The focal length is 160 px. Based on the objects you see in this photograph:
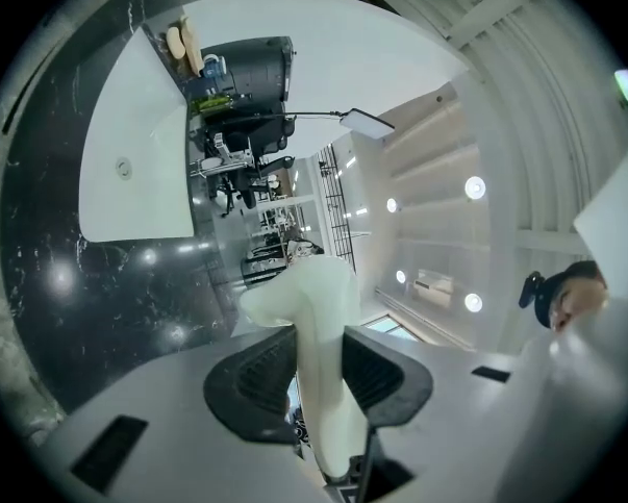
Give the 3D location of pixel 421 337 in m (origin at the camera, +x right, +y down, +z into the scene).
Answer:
(3.657, 2.978, 4.393)

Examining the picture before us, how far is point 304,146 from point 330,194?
3.262 m

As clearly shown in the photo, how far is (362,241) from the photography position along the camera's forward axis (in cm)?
687.4

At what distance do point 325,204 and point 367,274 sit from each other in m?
3.716

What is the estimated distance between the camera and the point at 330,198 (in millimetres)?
6562

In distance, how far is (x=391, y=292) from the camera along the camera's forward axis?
23.136 ft

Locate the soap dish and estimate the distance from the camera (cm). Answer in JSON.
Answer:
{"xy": [317, 330], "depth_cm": 10.8}

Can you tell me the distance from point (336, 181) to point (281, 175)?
8.647ft

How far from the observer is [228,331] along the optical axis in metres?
0.404

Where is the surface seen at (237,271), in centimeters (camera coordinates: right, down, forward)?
(-119.7, 31.6, 233.7)

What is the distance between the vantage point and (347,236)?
22.431ft

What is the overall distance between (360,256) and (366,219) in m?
1.709

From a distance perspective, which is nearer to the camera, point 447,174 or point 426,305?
point 447,174

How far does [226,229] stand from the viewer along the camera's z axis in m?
2.164

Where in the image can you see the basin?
[136,164]

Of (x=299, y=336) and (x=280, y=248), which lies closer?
(x=299, y=336)

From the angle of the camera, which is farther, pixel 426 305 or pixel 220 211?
pixel 426 305

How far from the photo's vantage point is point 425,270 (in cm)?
515.8

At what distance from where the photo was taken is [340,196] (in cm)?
659.7
